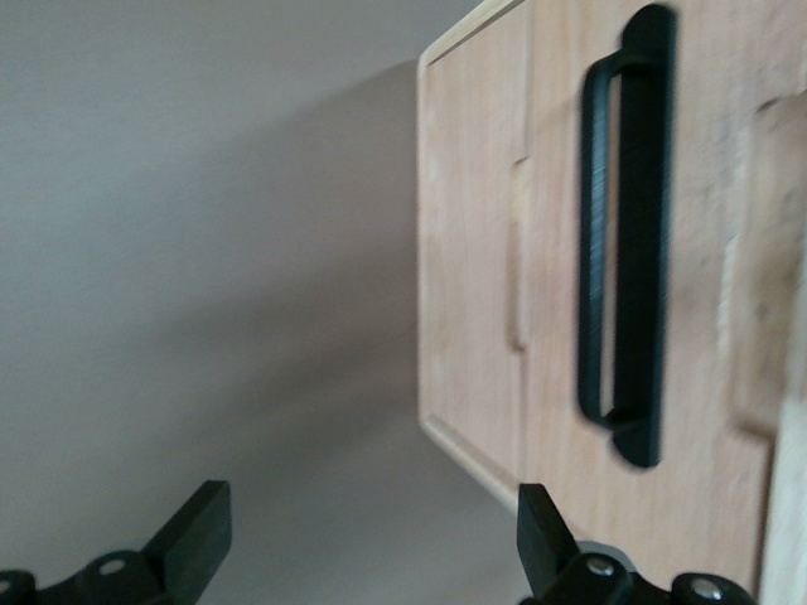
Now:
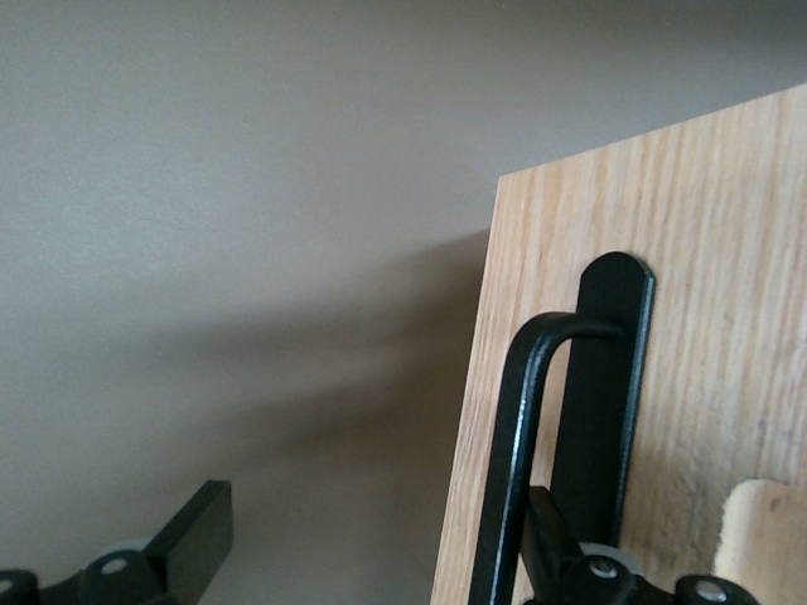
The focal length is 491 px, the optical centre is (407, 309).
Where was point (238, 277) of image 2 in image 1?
[152, 139]
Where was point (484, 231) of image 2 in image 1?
[394, 66]
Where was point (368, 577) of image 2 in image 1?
[342, 411]
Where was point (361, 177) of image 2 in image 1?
[254, 22]
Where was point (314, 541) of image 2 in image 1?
[283, 382]
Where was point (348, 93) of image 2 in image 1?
out of view
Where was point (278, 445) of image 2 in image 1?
[228, 298]
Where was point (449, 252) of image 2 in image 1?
[361, 92]
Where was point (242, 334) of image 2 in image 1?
[169, 195]
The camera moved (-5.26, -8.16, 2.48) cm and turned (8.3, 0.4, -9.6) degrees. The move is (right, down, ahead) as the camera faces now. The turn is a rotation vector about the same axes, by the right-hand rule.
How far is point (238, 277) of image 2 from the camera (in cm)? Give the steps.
Same point in image 1: (152, 139)
Lens distortion: small
With the camera's turn undone = (152, 139) rotated by (-8.3, -0.4, 9.6) degrees = (184, 176)
Shift in y = 176 - 277 = -101 px
Pixels from centre = 176 - 309 = -133 px
Depth = (focal length · move down - pixels from centre · move ahead) / shift = (491 · (-8.16) - (-133) · 2.48) / (-101) = (-4006.56 - (-329.84)) / (-101) = -3676.72 / (-101) = 36.4 cm
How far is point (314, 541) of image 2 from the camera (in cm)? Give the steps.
Same point in image 1: (283, 382)
Lens distortion: small
With the camera's turn undone = (283, 382) rotated by (-8.3, -0.4, 9.6) degrees = (259, 434)
Shift in y = 434 - 541 = -107 px
Pixels from centre = 434 - 309 = 125 px
Depth = (focal length · move down - pixels from centre · move ahead) / shift = (491 · (-8.16) - 125 · 2.48) / (-107) = (-4006.56 - 310) / (-107) = -4316.56 / (-107) = 40.3 cm
